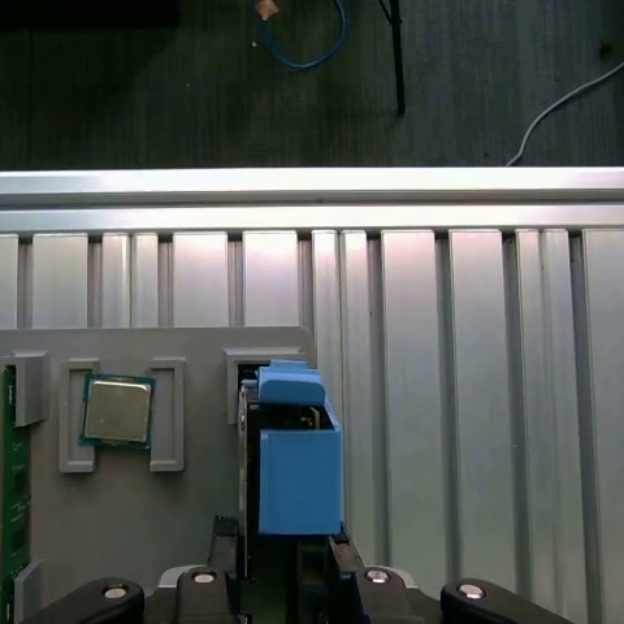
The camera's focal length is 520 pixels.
Which of the two gets the smaller horizontal pixel coordinate, the green memory module or the processor chip at (117, 412)?
Answer: the green memory module
Printed on a clear overhead transparency and flipped over, which side of the green memory module would the processor chip at (117, 412) show up on, right or left?
Answer: left
